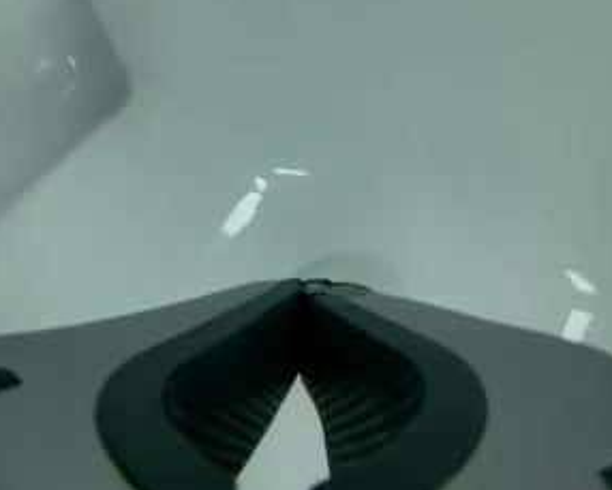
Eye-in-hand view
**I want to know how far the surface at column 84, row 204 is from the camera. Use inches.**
19.4 inches.

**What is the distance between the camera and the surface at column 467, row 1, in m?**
0.193 meters.

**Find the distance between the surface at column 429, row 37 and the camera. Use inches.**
9.0 inches.

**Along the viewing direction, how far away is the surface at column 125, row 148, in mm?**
474 millimeters.

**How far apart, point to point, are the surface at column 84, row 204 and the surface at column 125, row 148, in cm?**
12.3 centimeters.

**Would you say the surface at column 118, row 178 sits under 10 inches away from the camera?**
No.

